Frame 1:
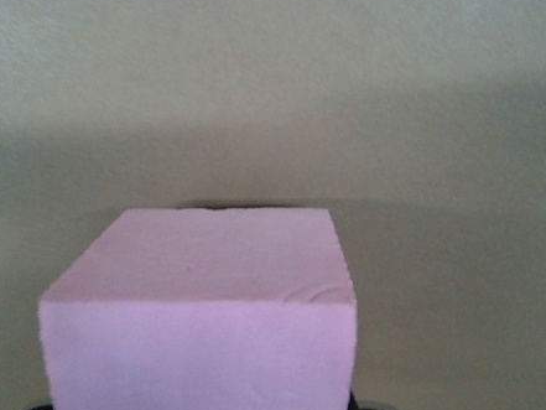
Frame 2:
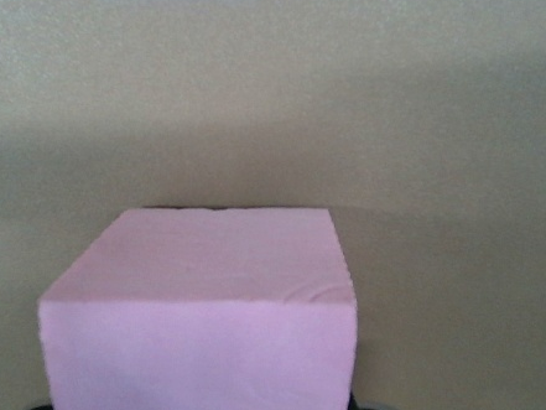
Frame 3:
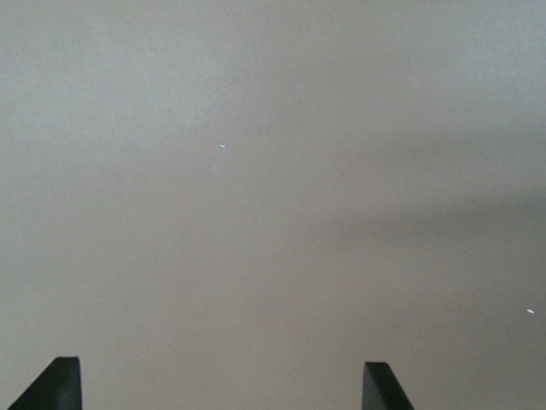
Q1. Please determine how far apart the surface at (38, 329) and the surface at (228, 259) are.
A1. 11.1 in

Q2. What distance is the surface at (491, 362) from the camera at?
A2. 24.7 in

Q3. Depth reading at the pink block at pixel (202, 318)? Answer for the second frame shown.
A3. 3.7 in

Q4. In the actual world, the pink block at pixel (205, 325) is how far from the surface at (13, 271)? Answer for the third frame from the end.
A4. 4.5 in

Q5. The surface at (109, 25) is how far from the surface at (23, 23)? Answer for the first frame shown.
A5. 1.1 in

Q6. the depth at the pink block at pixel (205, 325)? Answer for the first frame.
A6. 3.7 in

